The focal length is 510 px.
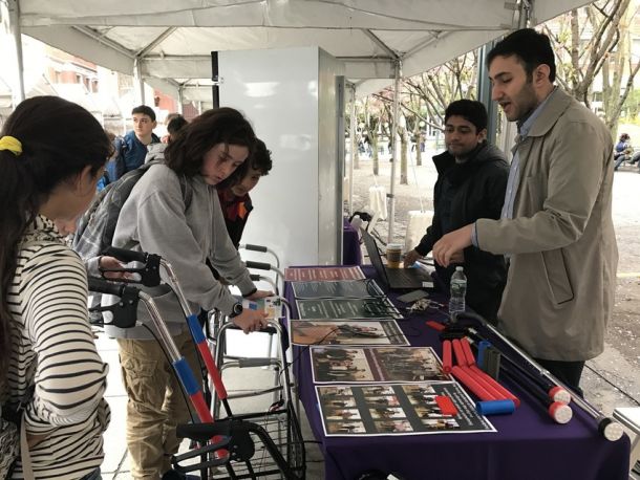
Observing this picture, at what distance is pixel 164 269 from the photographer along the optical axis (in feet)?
5.58

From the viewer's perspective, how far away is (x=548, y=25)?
8.25 metres

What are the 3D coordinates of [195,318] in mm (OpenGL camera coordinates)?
(-412, -259, -1679)

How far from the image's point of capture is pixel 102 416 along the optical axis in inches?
46.6

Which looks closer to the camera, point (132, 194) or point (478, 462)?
point (478, 462)

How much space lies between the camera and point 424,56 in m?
4.96

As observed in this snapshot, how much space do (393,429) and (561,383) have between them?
2.06ft

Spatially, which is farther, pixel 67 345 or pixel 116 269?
pixel 116 269

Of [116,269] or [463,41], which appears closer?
[116,269]

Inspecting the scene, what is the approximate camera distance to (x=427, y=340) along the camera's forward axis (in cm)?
186

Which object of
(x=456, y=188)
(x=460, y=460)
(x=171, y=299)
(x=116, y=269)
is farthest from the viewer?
(x=456, y=188)

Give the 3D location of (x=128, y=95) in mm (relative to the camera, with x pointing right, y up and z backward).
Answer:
(-5253, 3958, -13898)

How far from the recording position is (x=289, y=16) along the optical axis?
3.32 meters

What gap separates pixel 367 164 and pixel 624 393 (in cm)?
3409

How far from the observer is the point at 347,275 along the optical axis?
9.41 feet

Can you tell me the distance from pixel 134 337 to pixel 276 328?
0.54 metres

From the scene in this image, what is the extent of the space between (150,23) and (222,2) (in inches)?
19.6

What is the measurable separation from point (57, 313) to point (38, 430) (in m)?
0.31

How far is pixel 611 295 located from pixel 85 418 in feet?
5.58

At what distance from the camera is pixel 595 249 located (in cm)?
174

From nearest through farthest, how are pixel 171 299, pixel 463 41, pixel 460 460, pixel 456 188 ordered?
pixel 460 460 → pixel 171 299 → pixel 456 188 → pixel 463 41

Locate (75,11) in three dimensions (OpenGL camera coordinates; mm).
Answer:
(-1517, 1419, -3137)

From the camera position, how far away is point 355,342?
1825mm
